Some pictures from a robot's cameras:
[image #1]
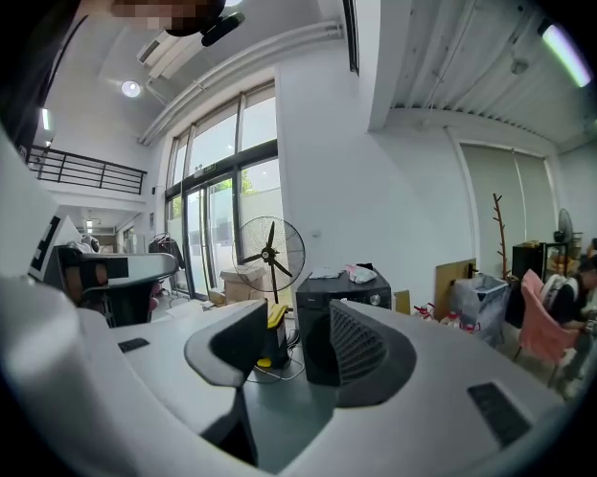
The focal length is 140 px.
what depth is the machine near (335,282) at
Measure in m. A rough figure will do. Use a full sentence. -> From where the picture was taken, the machine near (335,282) is about 1.1 m away.
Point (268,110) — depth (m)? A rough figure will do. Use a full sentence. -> From where the picture was taken, point (268,110) is about 2.3 m away.
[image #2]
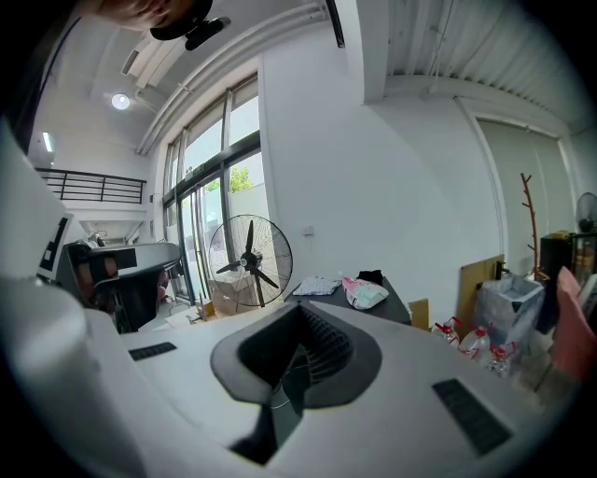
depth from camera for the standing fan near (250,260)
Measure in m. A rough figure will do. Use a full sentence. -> The picture puts the standing fan near (250,260) at a depth of 1.2 m.
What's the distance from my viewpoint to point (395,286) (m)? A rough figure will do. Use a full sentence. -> Point (395,286) sits 1.1 m from the camera.
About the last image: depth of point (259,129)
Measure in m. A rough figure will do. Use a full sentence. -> Point (259,129) sits 1.5 m from the camera.
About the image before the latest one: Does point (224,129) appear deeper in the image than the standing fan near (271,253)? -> yes
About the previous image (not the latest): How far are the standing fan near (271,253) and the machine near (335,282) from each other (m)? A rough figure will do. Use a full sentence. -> The 3D distance between the standing fan near (271,253) and the machine near (335,282) comes to 0.8 m.
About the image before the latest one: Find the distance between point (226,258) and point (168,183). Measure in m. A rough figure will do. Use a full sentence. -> Point (226,258) and point (168,183) are 3.4 m apart.
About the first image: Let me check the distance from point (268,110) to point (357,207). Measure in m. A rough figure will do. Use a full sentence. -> Point (357,207) lies at a distance from point (268,110) of about 2.7 m.
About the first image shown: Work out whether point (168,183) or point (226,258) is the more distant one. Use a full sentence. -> Between point (168,183) and point (226,258), the greater distance from the camera belongs to point (168,183).
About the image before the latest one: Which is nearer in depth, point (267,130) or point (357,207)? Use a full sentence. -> The nearer to the camera, of point (267,130) and point (357,207), is point (357,207).
